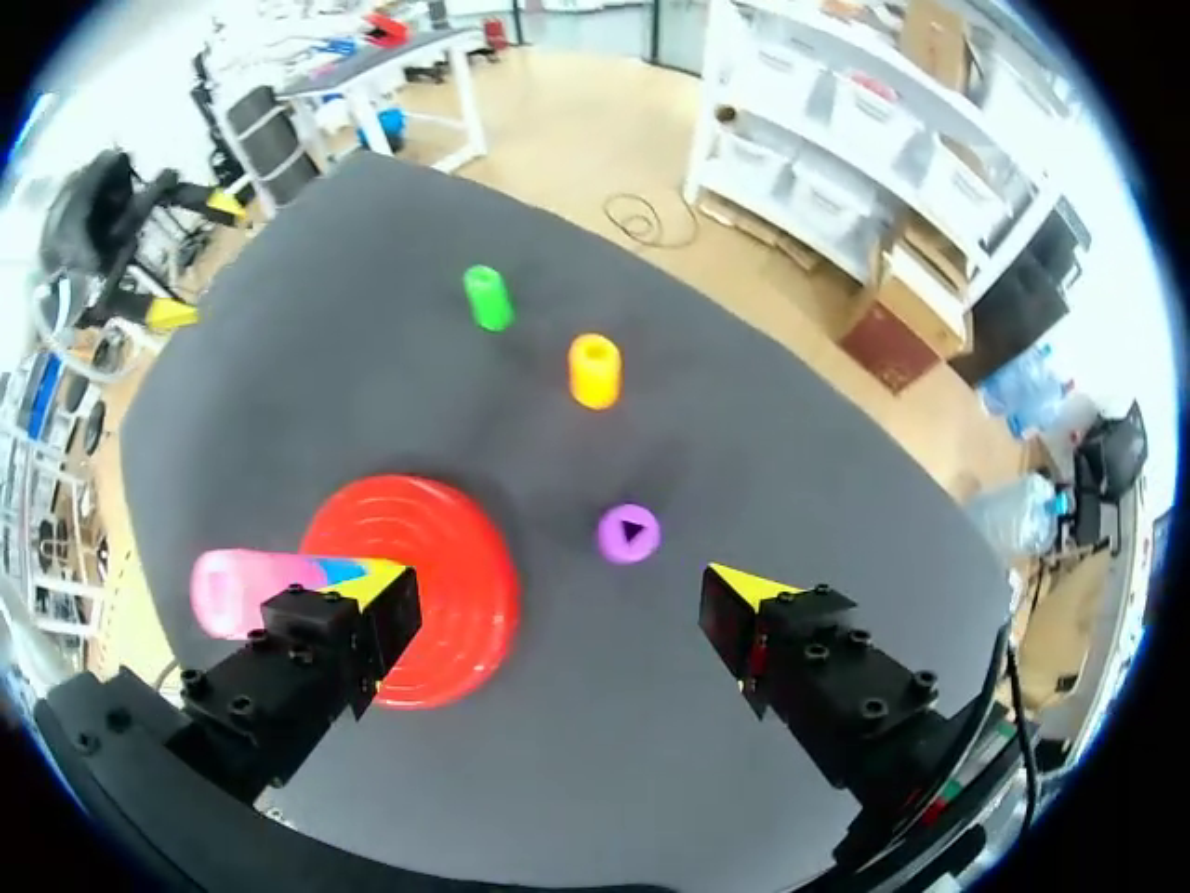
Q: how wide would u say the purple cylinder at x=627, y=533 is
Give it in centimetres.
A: approx. 3.5 cm
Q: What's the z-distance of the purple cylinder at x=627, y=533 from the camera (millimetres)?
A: approx. 215 mm
